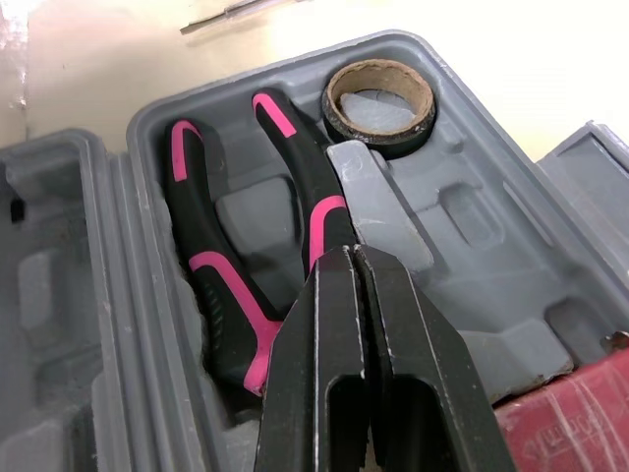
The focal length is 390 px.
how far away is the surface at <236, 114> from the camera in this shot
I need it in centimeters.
14.8 cm
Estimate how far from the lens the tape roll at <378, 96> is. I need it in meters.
0.147 m
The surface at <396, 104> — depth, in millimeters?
144 mm
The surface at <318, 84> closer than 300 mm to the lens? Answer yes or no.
yes
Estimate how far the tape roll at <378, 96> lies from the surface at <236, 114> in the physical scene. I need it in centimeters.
5.5 cm
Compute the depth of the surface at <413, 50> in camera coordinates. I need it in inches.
5.8 in
